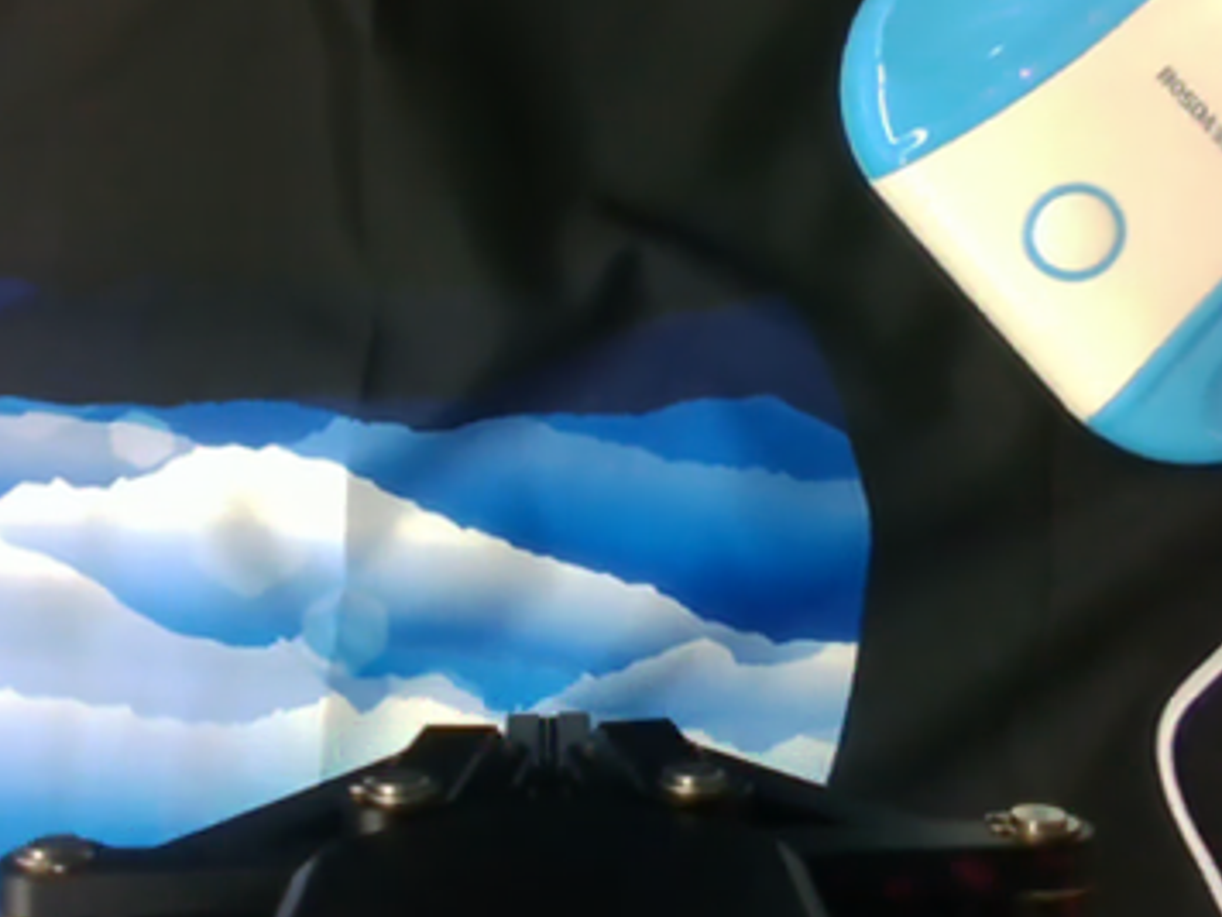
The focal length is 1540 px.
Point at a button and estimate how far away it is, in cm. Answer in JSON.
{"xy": [1072, 235], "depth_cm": 42.2}
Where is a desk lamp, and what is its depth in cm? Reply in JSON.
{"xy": [1185, 101], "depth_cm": 41.8}
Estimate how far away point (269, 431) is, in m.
0.445
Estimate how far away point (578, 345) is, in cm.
44.7
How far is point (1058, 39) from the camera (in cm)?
42.3
